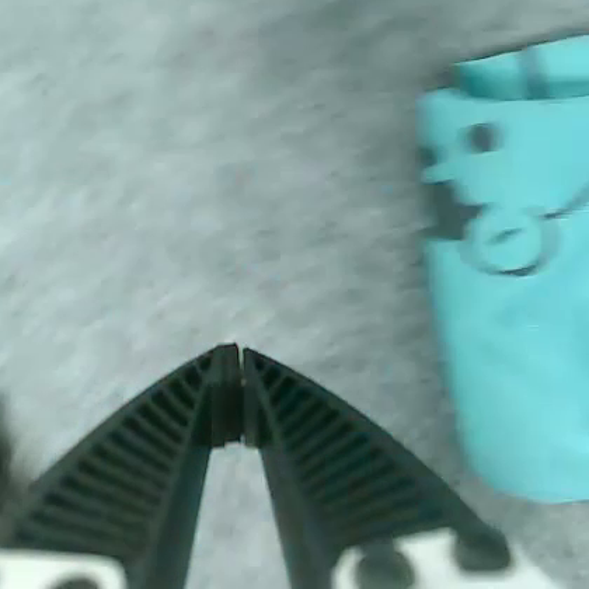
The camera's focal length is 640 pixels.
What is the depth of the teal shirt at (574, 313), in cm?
20.6
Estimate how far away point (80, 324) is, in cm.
23.2
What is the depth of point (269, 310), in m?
0.230
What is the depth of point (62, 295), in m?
0.228
